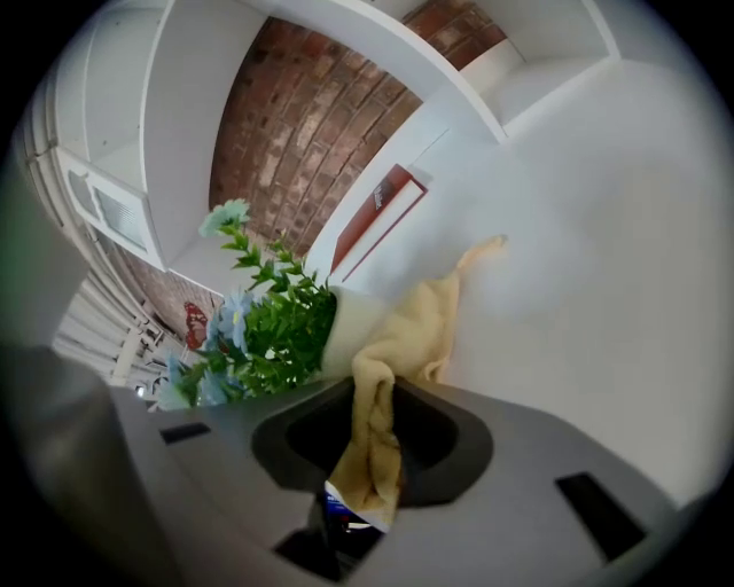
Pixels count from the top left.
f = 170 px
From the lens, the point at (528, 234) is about 10 cm away.
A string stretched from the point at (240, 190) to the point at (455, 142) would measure 68 cm.
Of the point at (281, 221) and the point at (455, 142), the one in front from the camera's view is the point at (455, 142).
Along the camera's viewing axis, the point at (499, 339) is 10 cm out.
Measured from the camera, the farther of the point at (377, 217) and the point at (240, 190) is the point at (240, 190).
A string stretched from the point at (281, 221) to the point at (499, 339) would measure 73 cm.
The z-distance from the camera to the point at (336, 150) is 41 cm.
